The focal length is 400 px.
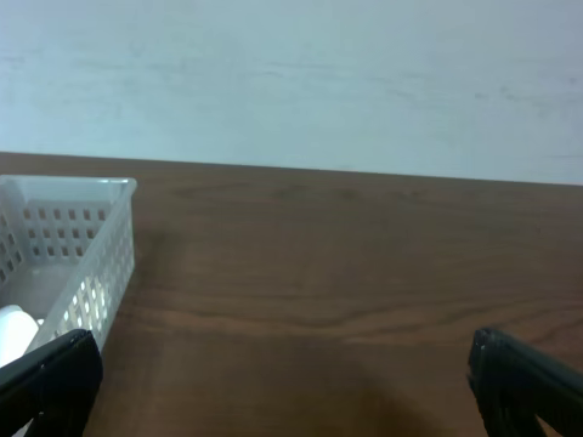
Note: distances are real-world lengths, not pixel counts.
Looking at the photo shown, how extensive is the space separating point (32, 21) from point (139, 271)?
39.6 cm

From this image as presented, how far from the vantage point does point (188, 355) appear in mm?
301

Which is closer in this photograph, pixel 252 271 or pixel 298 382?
pixel 298 382

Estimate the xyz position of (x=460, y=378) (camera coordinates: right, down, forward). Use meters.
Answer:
(0.129, 0.121, 0.303)

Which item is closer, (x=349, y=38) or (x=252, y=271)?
(x=252, y=271)

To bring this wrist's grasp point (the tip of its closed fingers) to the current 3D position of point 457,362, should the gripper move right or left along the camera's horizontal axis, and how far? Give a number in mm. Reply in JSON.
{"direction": "right", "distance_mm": 135}

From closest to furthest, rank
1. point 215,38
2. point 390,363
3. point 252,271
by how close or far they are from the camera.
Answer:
point 390,363, point 252,271, point 215,38

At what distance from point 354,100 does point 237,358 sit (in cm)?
41.2

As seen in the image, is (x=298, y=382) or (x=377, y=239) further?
(x=377, y=239)

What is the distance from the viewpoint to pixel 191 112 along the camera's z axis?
57.7 cm

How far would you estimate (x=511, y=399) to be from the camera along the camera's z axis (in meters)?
0.082

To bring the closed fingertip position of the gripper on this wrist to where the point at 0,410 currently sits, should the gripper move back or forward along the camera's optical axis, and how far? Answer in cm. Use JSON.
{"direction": "back", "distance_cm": 3.3}

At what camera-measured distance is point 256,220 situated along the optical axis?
48.2cm

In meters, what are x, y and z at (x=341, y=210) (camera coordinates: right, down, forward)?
(0.065, -0.010, 0.519)

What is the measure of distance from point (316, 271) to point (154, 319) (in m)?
0.163

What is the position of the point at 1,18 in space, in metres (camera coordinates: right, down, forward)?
(-0.390, -0.269, 0.509)

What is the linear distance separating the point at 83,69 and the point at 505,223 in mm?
613

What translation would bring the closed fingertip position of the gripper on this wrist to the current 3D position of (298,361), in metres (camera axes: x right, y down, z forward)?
(0.009, 0.076, 0.210)

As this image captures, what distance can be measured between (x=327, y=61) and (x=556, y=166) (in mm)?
405

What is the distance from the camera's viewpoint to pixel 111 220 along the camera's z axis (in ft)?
0.956

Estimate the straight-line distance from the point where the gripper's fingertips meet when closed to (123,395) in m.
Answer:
0.224

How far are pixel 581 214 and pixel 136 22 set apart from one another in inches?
26.18

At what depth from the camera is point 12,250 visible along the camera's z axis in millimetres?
349

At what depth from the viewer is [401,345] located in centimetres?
32.7

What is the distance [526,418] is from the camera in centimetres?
8.2

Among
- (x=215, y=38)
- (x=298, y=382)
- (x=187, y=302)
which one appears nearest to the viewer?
(x=298, y=382)

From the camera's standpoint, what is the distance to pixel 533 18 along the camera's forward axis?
0.529 metres
